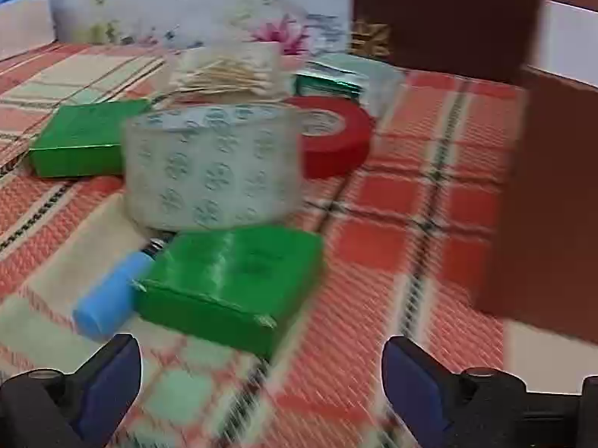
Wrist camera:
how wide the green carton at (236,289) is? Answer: 6.0cm
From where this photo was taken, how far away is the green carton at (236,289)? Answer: 20.7cm
